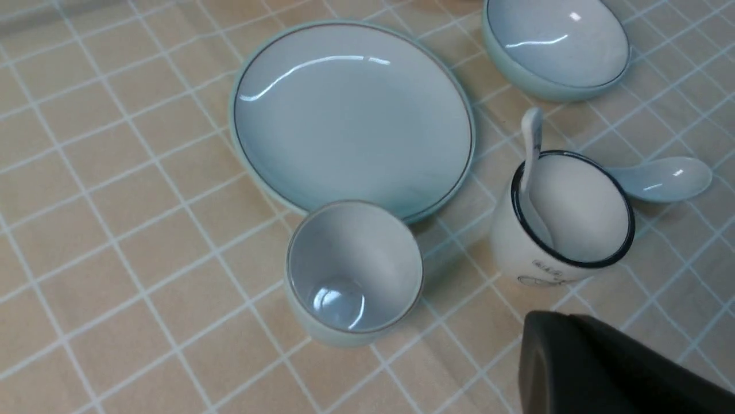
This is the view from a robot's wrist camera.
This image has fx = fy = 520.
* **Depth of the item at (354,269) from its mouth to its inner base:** 7.2 cm
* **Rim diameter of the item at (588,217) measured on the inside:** 7.1 cm
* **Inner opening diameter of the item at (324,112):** 16.5 cm
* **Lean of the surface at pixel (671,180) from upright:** 60°
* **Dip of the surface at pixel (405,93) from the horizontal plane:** 10°
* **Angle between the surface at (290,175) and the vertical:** 74°
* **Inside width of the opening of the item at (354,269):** 6.7 cm
